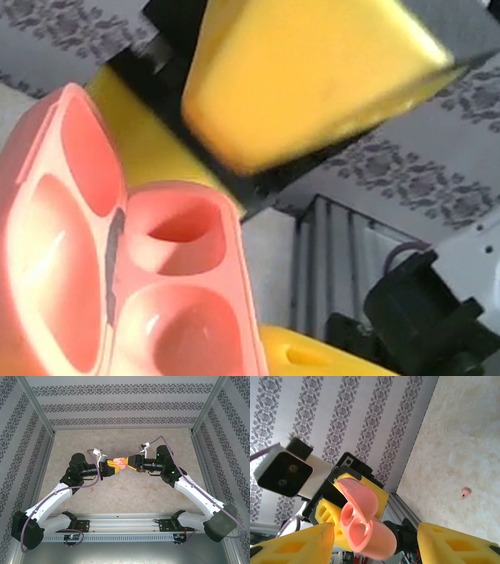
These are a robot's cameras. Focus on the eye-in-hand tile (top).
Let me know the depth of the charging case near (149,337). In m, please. Approximately 0.079 m
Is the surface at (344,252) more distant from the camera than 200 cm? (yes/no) No
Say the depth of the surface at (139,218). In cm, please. Approximately 10.4 cm
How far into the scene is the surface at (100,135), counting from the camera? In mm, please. Approximately 101 mm
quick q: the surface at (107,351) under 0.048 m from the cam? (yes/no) No
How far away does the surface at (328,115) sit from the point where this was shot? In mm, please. Approximately 97 mm
